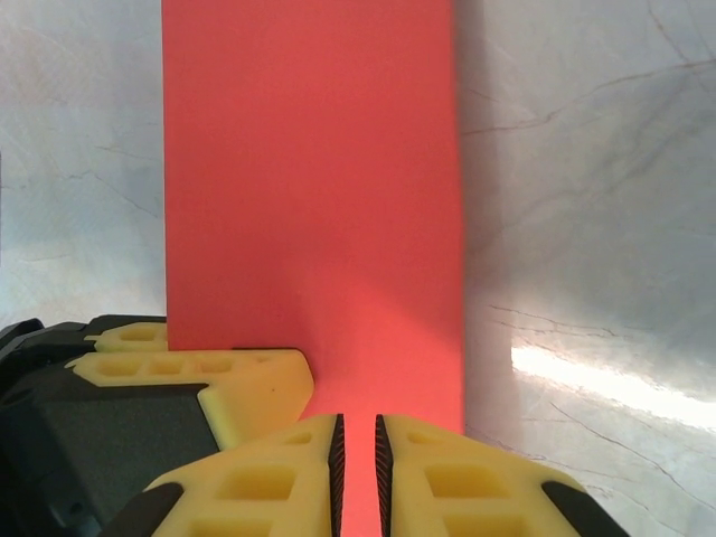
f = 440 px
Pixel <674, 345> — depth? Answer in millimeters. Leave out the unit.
101
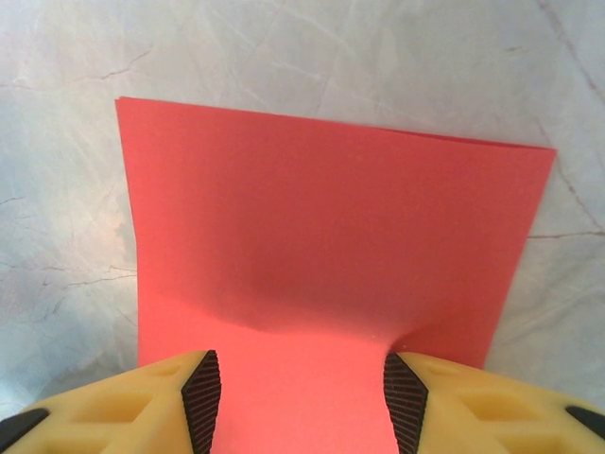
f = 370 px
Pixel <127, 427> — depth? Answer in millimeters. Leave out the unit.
58
